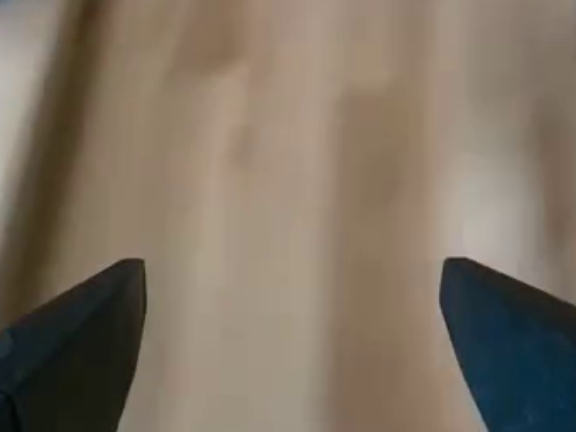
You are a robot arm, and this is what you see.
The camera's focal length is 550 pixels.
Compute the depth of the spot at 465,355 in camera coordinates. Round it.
10 centimetres.
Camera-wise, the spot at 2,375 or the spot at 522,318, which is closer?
The spot at 2,375.
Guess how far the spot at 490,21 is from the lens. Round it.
23 centimetres.
